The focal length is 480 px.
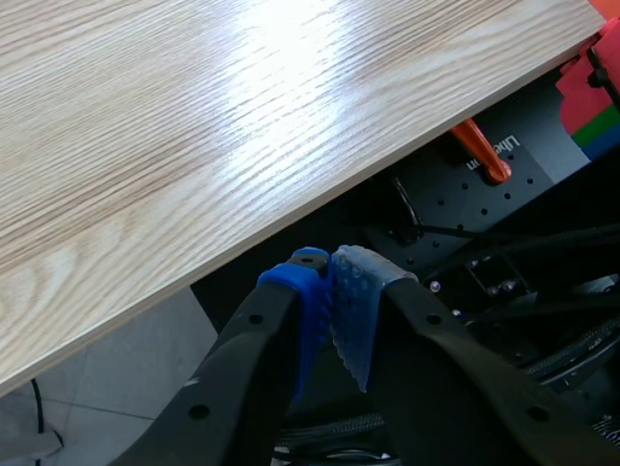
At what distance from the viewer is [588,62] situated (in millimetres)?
253

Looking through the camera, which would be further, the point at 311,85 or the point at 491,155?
the point at 491,155

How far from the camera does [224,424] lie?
0.063m

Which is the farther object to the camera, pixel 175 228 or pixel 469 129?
pixel 469 129

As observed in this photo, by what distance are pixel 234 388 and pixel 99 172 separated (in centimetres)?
15.4

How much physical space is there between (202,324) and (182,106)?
28.83 inches

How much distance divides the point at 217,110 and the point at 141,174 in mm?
44

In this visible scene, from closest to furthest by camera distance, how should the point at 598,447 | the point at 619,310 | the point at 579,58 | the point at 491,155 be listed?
the point at 598,447 → the point at 579,58 → the point at 619,310 → the point at 491,155

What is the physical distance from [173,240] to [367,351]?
110 millimetres

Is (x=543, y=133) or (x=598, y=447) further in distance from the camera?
(x=543, y=133)

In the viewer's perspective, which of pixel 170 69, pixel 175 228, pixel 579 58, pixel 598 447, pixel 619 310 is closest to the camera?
pixel 598 447

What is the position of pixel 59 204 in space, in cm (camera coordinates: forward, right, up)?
(18.9, -10.2, 1.2)

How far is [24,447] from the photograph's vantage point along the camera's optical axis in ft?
2.402

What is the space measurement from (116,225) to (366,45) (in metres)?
0.142

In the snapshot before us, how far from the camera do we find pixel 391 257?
43.7 cm

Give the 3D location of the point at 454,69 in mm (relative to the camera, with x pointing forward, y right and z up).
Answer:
(231, 69, 78)

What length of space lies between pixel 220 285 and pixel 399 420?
349 millimetres

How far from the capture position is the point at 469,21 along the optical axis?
24.2cm

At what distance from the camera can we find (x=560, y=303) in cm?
34.7

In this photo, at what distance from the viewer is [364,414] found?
37.7cm

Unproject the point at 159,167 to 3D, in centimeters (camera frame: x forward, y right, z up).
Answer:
(19.9, -6.3, 2.8)

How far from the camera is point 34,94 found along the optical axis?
20.3 centimetres

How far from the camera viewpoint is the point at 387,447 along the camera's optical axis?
365 mm
